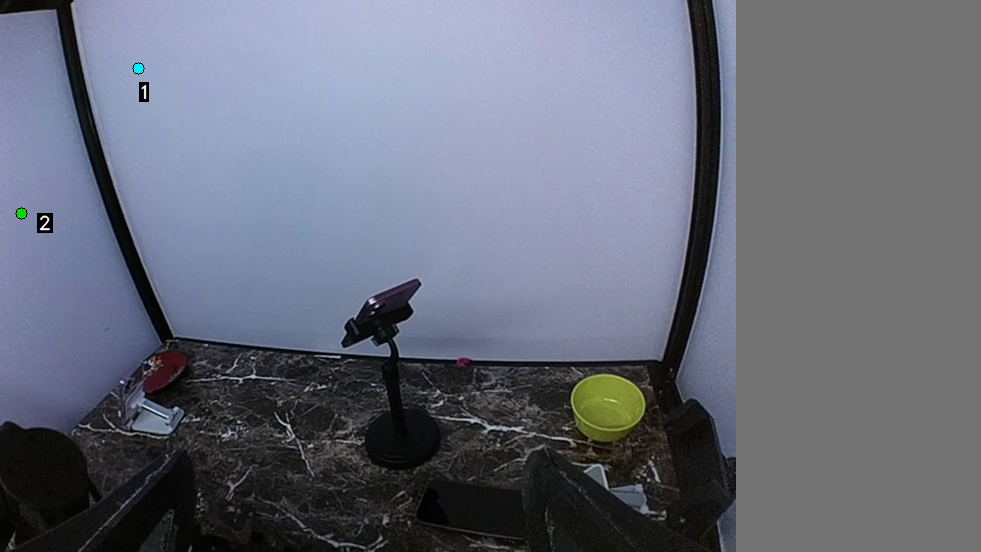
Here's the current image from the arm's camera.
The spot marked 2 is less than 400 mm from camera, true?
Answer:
No
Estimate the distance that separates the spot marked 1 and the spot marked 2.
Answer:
403 mm
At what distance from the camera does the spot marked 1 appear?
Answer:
666 mm
